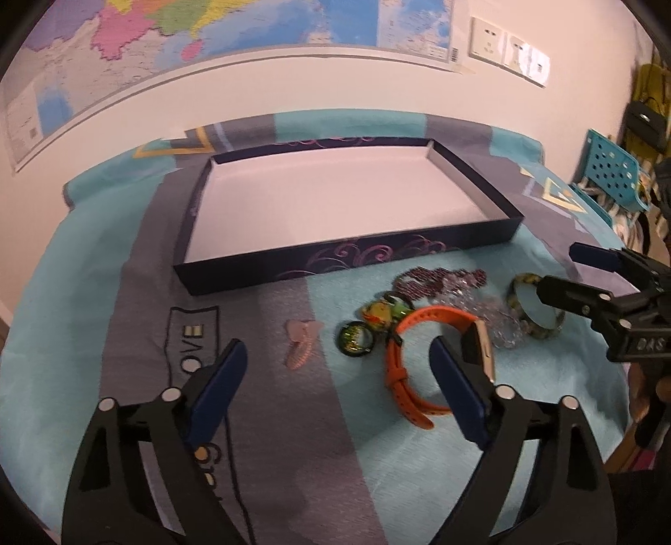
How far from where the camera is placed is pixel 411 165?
0.309m

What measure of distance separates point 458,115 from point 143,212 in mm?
538

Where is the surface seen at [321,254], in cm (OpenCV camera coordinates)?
(-1.1, -1.1, 16.9)

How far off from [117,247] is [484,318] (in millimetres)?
342

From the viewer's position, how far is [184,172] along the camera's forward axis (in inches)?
11.50

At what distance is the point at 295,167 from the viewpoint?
11.41 inches

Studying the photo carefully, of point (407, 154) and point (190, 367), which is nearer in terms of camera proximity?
point (190, 367)

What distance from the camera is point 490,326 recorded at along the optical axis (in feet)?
0.512

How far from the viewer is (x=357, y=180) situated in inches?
10.74

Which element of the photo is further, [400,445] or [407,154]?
[407,154]

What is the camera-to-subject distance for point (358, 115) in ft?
1.166

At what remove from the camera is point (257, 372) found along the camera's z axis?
5.30 inches

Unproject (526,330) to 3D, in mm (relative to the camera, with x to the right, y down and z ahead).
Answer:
(142, 45, 151)

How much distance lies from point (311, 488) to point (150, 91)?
0.491m

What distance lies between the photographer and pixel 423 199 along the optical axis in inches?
10.03

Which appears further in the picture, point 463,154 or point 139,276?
point 463,154

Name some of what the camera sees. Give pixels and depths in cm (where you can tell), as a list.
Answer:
- purple bead string [436,278]
- cloth-covered tabletop [84,335]
- pink hair clip [301,340]: 15.0 cm
- orange watch [415,332]: 15.6 cm
- dark tray [335,259]: 17.5 cm
- mottled bangle [536,306]

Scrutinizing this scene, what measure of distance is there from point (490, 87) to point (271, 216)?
0.498 meters
